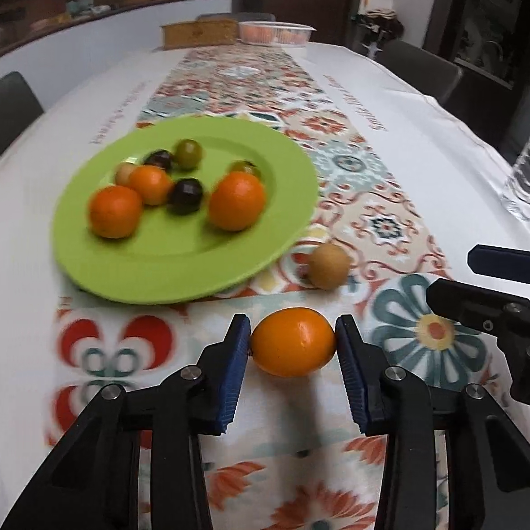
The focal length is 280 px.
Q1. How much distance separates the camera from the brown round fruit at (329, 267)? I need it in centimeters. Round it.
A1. 16

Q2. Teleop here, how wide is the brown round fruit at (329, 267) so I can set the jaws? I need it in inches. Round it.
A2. 1

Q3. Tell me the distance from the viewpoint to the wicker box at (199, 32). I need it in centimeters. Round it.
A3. 66

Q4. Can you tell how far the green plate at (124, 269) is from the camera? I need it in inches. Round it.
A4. 6

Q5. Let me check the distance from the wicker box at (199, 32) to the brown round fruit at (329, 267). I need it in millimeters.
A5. 944

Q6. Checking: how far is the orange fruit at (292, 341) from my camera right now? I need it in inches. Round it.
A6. 4

